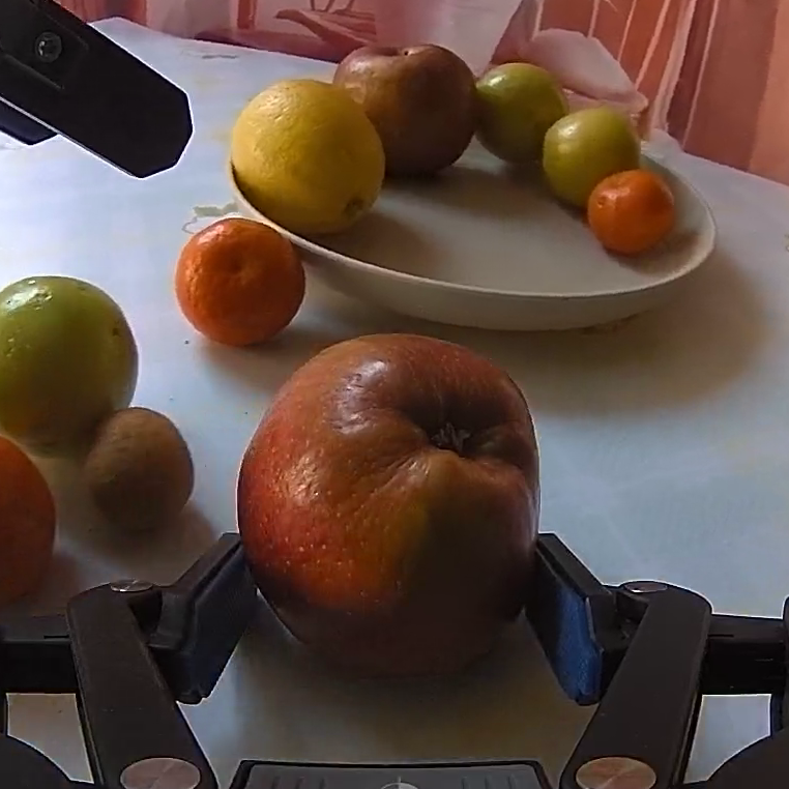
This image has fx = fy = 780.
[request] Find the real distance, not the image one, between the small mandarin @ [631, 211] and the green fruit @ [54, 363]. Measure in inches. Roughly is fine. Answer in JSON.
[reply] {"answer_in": 9}
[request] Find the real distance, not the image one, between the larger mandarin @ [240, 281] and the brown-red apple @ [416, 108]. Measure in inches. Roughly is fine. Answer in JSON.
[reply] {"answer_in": 5}
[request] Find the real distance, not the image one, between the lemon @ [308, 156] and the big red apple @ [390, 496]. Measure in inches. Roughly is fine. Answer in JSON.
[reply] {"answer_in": 7}
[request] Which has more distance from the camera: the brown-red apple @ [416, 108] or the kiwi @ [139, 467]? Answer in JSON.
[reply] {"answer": "brown-red apple"}
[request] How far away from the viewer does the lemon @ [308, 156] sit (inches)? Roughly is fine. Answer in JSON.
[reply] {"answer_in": 10}
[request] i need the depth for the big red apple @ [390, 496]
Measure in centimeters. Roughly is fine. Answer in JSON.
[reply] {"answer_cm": 11}
